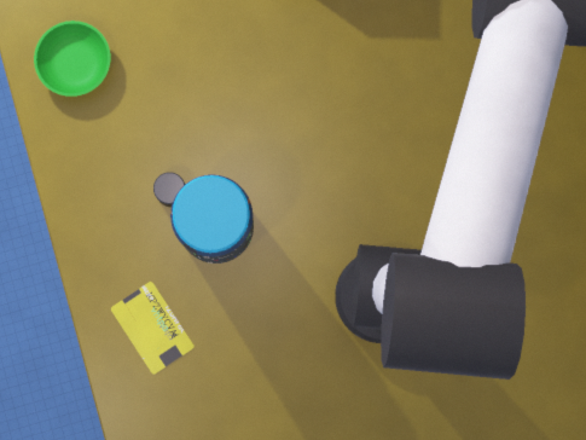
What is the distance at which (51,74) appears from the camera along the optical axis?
1.314 meters

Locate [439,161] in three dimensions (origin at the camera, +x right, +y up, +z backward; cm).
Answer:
(15.9, 6.4, -132.1)

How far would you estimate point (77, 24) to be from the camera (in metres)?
1.308

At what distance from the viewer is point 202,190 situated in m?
1.179

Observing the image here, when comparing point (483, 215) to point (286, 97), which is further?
point (286, 97)

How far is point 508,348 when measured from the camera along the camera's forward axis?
30.25 inches

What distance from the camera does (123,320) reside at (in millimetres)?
1295

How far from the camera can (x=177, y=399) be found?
4.230 ft

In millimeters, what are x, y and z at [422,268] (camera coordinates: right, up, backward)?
(83, -31, -779)

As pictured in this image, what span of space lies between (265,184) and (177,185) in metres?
0.100

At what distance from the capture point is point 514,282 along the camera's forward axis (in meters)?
0.775

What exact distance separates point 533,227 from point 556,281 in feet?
0.202

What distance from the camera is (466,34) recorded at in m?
1.336

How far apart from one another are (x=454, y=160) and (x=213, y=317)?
1.735ft

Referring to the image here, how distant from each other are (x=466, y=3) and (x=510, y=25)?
0.490 metres

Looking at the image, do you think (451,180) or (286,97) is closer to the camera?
(451,180)
